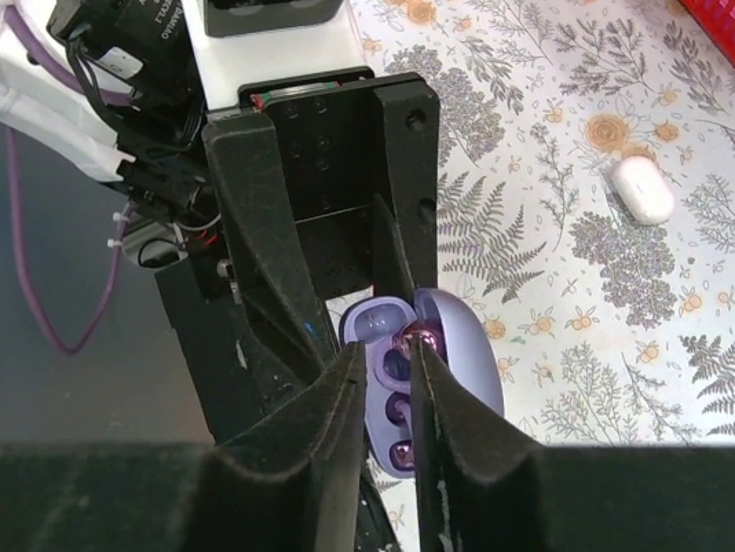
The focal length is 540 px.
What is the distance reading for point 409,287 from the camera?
0.648 ft

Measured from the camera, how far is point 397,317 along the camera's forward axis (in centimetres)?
18.9

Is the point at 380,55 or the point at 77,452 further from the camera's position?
the point at 380,55

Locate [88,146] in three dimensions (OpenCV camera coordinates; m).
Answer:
(-0.203, -0.095, 0.403)

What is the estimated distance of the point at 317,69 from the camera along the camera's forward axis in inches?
7.57

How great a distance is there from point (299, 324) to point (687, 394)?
0.40 metres

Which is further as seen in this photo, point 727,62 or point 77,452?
point 727,62

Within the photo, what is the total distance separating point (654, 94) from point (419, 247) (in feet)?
1.45

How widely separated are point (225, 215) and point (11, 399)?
0.53 metres

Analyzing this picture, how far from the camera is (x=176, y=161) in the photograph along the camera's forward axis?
0.31 meters

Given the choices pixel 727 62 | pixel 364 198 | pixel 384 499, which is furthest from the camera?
pixel 727 62

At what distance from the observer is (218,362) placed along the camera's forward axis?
1.767ft

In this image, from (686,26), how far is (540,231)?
26.0 cm

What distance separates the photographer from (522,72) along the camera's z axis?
548 mm

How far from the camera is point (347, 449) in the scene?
8.4 centimetres

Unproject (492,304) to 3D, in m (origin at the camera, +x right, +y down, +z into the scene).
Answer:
(0.116, 0.027, 0.497)

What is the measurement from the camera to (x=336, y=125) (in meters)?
0.19

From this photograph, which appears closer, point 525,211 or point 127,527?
point 127,527

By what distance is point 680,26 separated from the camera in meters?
0.53

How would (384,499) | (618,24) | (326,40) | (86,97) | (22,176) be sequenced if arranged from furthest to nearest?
(22,176) → (618,24) → (384,499) → (86,97) → (326,40)

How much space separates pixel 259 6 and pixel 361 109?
1.93 inches

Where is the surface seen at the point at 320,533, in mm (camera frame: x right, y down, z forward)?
(-5, 27, 57)

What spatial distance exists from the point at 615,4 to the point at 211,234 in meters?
0.48
